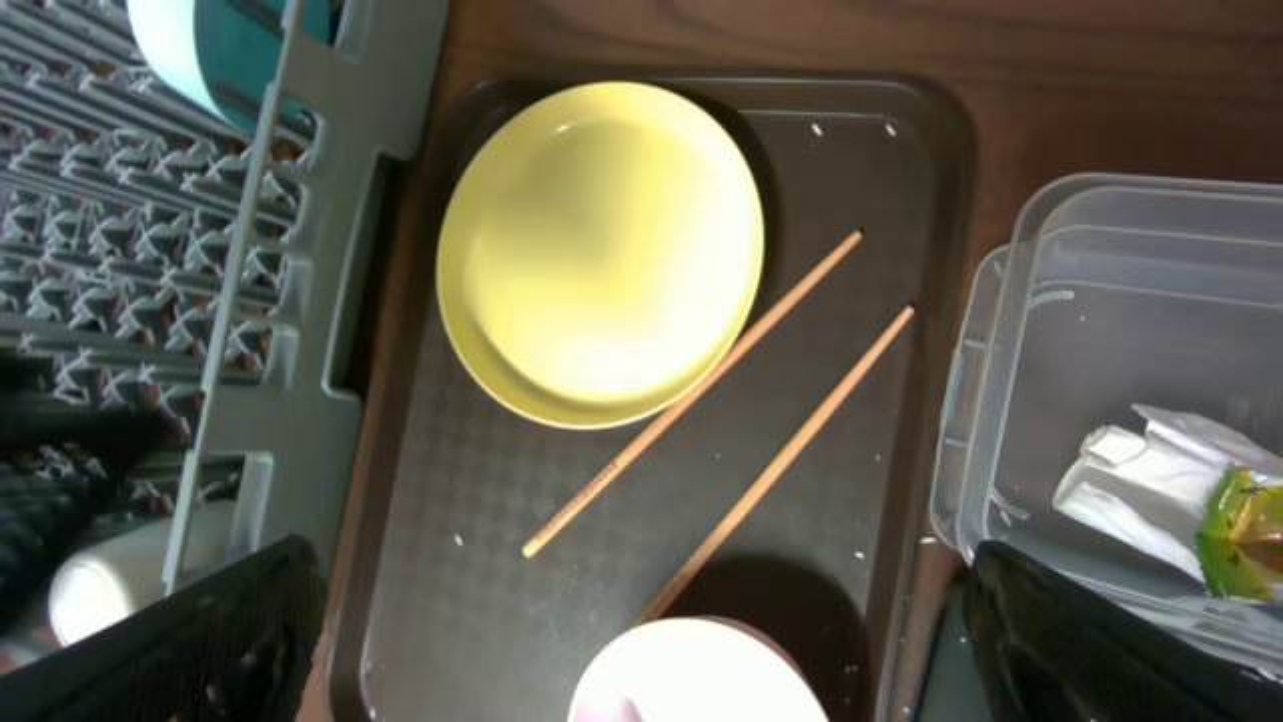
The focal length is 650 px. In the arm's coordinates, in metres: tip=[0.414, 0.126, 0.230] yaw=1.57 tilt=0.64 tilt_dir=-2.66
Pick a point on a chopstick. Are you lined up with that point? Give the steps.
Chopstick: at (834, 257)
Where the gripper would land if lowered vertically: (797, 491)
Gap right in the image ≈ 0.021 m
Gap up in the image ≈ 0.114 m
Image right, in the arm's axes = (cos(yaw), sin(yaw)) = (cos(1.57), sin(1.57)) = (0.001, 1.000)
Image up, in the arm's axes = (-sin(yaw), cos(yaw)) = (-1.000, 0.001)
Move = gap right × image right + gap up × image up = 0.021 × (0.001, 1.000) + 0.114 × (-1.000, 0.001) = (-0.114, 0.021) m
Goal = tip + move = (0.414, 0.126) + (-0.114, 0.021) = (0.300, 0.147) m
Length of the move = √((-0.114)² + 0.021²) = 0.116 m
Lined up (within 0.02 m)? 0.116 ≥ 0.02, so no
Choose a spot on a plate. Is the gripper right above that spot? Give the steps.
Plate: at (598, 253)
Where the gripper would land if lowered vertically: (797, 491)
Gap right in the image ≈ -0.104 m
Gap up in the image ≈ 0.127 m
Image right, in the arm's axes = (cos(yaw), sin(yaw)) = (cos(1.57), sin(1.57)) = (0.001, 1.000)
Image up, in the arm's axes = (-sin(yaw), cos(yaw)) = (-1.000, 0.001)
Move = gap right × image right + gap up × image up = -0.104 × (0.001, 1.000) + 0.127 × (-1.000, 0.001) = (-0.127, -0.104) m
Goal = tip + move = (0.414, 0.126) + (-0.127, -0.104) = (0.287, 0.022) m
Length of the move = √((-0.127)² + (-0.104)²) = 0.164 m
Lined up (within 0.02 m)? 0.164 ≥ 0.02, so no
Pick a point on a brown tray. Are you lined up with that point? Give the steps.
Brown tray: at (474, 624)
Where the gripper would land if lowered vertically: (797, 491)
Gap right in the image ≈ -0.180 m
Gap up in the image ≈ -0.078 m
Image right, in the arm's axes = (cos(yaw), sin(yaw)) = (cos(1.57), sin(1.57)) = (0.001, 1.000)
Image up, in the arm's axes = (-sin(yaw), cos(yaw)) = (-1.000, 0.001)
Move = gap right × image right + gap up × image up = -0.180 × (0.001, 1.000) + (-0.078) × (-1.000, 0.001) = (0.078, -0.180) m
Goal = tip + move = (0.414, 0.126) + (0.078, -0.180) = (0.492, -0.054) m
Length of the move = √(0.078² + (-0.180)²) = 0.196 m
Lined up (within 0.02 m)? 0.196 ≥ 0.02, so no
